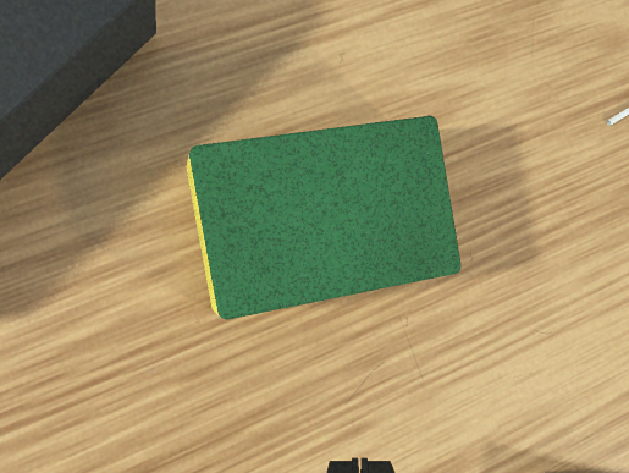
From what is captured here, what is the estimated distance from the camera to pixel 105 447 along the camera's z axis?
0.864 ft

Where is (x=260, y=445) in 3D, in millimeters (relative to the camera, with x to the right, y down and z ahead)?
(-25, 97, 280)

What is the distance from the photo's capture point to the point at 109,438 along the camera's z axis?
0.866 feet

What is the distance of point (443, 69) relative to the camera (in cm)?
31.1

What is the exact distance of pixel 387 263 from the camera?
260mm

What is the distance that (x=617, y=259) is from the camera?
33.1cm

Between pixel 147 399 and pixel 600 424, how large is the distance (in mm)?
236

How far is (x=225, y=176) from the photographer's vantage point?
0.804 feet

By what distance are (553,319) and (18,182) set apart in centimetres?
26.6

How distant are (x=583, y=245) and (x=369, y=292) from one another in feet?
0.404

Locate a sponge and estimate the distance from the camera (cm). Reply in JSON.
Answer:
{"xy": [321, 214], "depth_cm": 25.4}

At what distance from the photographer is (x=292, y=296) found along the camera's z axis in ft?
0.818

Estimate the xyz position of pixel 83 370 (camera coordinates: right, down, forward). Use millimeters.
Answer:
(-100, 58, 263)

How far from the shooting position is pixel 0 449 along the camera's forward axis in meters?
0.254
